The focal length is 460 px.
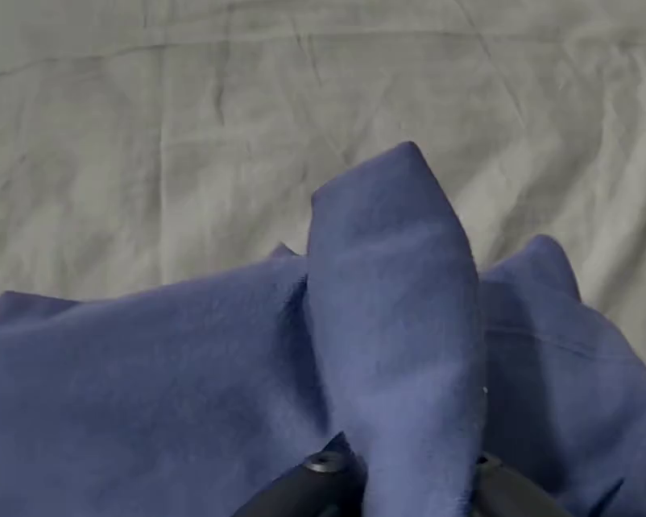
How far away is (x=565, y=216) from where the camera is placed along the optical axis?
21.6 centimetres

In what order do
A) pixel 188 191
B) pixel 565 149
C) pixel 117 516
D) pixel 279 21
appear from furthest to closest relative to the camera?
pixel 279 21
pixel 565 149
pixel 188 191
pixel 117 516

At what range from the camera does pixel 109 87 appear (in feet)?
0.771

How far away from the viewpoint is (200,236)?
0.655 ft

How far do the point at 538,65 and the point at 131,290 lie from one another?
27.8cm

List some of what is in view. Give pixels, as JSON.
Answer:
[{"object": "blue short-sleeved shirt", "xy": [213, 401]}]

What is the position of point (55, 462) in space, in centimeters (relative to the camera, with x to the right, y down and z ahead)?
(-10.2, 7.6, 14.5)

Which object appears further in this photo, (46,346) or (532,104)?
(532,104)

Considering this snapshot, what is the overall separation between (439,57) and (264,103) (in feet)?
0.375

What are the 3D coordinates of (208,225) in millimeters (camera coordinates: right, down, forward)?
(-52, -14, 202)

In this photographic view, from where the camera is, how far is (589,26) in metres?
0.296

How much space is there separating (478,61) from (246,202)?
174 millimetres

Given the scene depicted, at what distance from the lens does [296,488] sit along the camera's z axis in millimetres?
84

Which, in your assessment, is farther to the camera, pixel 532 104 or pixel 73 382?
pixel 532 104

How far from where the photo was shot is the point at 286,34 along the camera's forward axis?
0.852 feet

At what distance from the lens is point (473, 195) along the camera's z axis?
0.217 m

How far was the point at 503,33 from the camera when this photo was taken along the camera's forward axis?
278mm

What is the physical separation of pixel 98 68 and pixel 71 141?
5.6 cm
